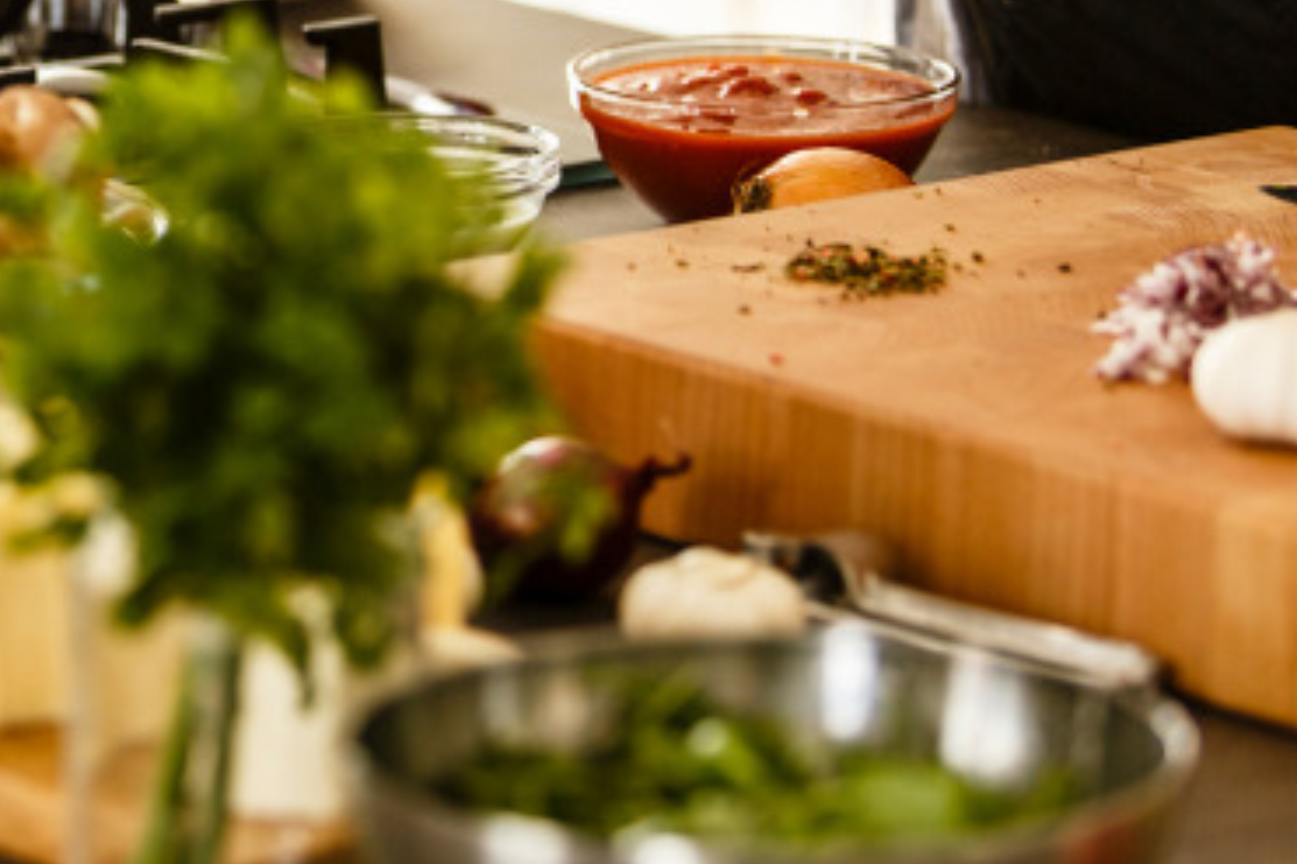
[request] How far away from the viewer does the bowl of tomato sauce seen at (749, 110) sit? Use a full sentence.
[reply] Measured from the camera, the bowl of tomato sauce seen at (749, 110) is 7.0 feet away.
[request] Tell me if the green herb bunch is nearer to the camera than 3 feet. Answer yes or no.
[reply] No.
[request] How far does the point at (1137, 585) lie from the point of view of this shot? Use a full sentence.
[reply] From where the picture was taken, the point at (1137, 585) is about 5.5 feet away.
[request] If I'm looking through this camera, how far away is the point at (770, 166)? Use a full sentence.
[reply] Along the camera's viewing axis, the point at (770, 166) is 6.9 feet out.
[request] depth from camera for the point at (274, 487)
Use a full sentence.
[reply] Relative to the camera, the point at (274, 487) sits at a depth of 4.4 feet.
